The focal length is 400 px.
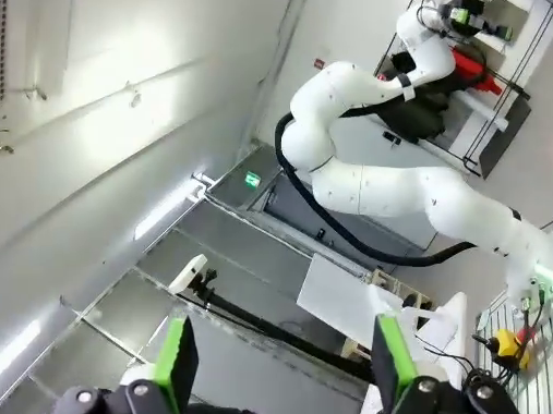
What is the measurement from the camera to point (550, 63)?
304.0 centimetres

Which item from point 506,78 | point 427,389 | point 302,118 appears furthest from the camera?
point 506,78

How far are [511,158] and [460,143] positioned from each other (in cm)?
82.1

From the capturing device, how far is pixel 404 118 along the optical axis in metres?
3.947

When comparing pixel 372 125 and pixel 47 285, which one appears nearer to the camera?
pixel 47 285

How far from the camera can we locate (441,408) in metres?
0.089

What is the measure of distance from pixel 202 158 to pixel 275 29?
4.990ft

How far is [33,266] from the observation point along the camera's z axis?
6.839ft

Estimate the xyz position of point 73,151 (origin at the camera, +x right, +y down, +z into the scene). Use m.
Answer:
(-1.129, -0.311, 1.999)

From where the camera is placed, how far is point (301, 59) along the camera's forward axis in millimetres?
4351

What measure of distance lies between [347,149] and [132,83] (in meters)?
2.854

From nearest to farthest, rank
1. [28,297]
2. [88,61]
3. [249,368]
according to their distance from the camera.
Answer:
[88,61] → [28,297] → [249,368]

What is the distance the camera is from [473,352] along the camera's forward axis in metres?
0.927

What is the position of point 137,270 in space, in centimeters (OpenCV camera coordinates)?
(-119.6, 54.7, 324.8)

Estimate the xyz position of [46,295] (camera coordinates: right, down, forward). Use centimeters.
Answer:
(-156.1, 59.5, 232.8)

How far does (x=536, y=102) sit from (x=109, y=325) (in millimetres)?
4212

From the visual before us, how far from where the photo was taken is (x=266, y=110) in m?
4.795

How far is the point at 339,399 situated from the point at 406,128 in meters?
2.770

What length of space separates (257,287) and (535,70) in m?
3.698

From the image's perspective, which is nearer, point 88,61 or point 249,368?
point 88,61

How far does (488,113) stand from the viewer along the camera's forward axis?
12.178 ft

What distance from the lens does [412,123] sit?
3931 millimetres

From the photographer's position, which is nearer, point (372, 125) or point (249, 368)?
point (249, 368)
